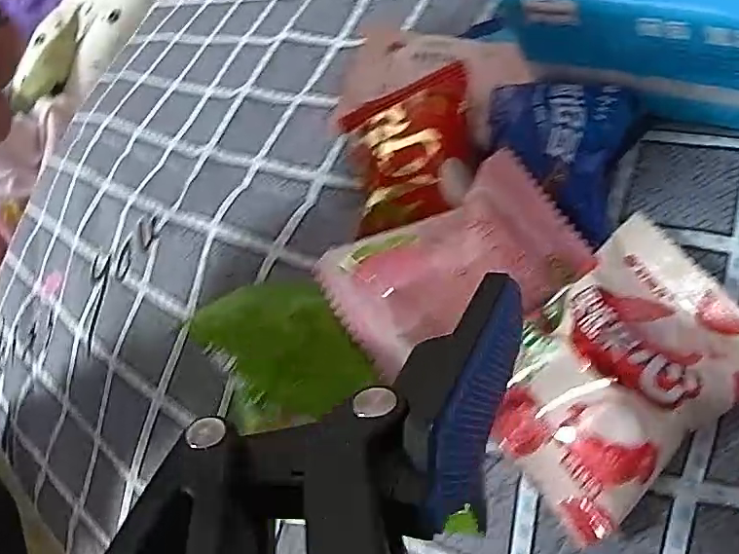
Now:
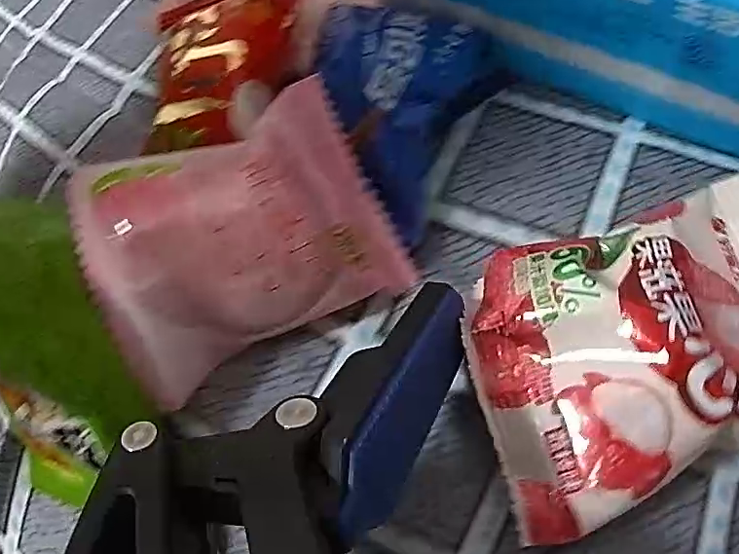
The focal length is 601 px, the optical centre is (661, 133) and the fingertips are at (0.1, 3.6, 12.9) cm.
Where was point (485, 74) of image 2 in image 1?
[635, 121]
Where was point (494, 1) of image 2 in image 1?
[633, 64]
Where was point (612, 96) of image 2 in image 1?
[737, 120]
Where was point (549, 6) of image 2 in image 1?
[678, 61]
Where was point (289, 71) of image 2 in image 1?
[474, 145]
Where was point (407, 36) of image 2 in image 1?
[570, 102]
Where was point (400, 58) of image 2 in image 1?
[569, 121]
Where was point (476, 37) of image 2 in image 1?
[625, 94]
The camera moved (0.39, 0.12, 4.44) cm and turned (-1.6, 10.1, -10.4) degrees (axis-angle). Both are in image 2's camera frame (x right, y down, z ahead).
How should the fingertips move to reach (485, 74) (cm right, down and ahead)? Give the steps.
Same point in image 1: (635, 121)
Lens distortion: too large to triangulate
Depth ≈ 15.5 cm
Right of the camera ≈ -4.7 cm
Down from the camera ≈ -1.6 cm
From the fingertips = (right, down, depth) − fingertips = (-4.7, -1.6, 15.5) − (0.1, 3.6, 12.9) = (-4.8, -5.2, 2.6) cm
Between the fingers? no
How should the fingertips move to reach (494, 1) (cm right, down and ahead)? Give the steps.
Same point in image 1: (633, 64)
Lens distortion: too large to triangulate
Depth ≈ 14.2 cm
Right of the camera ≈ -4.1 cm
Down from the camera ≈ -3.3 cm
From the fingertips = (right, down, depth) − fingertips = (-4.1, -3.3, 14.2) − (0.1, 3.6, 12.9) = (-4.2, -6.9, 1.3) cm
Between the fingers? no
